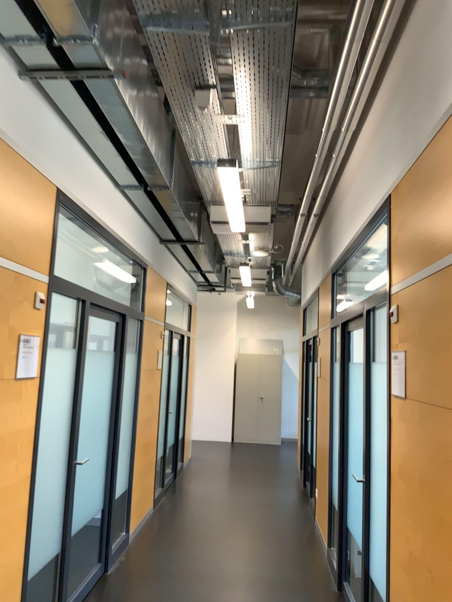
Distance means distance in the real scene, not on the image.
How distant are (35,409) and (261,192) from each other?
9.01 feet

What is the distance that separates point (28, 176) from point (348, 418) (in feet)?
9.26

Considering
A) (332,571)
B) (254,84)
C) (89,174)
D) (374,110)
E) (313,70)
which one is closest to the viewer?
(254,84)

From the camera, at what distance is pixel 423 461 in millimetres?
1932

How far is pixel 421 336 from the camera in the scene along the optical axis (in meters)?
2.06

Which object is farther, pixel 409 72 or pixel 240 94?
pixel 240 94

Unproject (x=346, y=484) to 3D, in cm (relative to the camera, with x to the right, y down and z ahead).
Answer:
(93, 147, 388)

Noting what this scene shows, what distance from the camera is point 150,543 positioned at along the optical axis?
456 centimetres

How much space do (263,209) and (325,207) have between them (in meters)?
0.60

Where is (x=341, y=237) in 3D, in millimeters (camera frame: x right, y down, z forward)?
(969, -475, 4195)

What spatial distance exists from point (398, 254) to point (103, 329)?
232 centimetres

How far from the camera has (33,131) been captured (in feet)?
8.00

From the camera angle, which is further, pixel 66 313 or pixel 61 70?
pixel 66 313

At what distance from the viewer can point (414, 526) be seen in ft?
6.44

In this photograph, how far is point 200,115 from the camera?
9.96 ft

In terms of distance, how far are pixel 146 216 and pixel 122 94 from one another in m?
2.13

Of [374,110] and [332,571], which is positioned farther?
[332,571]

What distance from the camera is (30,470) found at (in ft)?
8.18

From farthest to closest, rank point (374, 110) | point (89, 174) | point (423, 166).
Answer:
point (89, 174)
point (374, 110)
point (423, 166)

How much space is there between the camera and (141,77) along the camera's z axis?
103 inches

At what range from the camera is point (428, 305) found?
2016 mm

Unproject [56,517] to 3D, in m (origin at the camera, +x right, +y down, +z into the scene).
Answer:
(-0.98, 1.30, 2.94)

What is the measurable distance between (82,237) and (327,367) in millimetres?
2435
